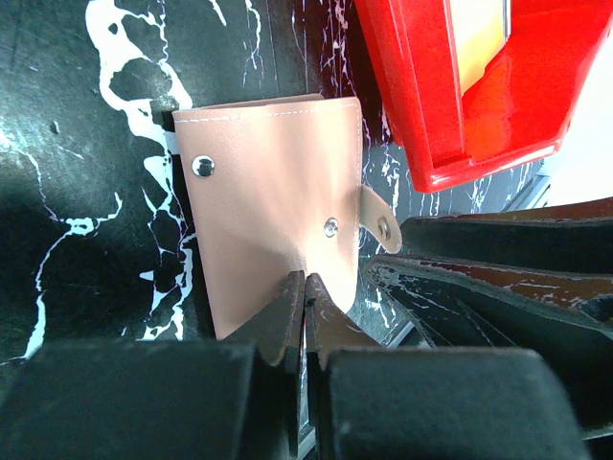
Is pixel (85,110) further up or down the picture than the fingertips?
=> Up
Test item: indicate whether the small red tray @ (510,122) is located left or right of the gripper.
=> Right
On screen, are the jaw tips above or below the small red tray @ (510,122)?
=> Below
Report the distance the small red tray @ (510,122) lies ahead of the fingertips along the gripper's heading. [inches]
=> 3.3 in
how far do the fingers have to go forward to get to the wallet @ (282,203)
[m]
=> 0.014 m
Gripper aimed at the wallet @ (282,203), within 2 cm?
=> No
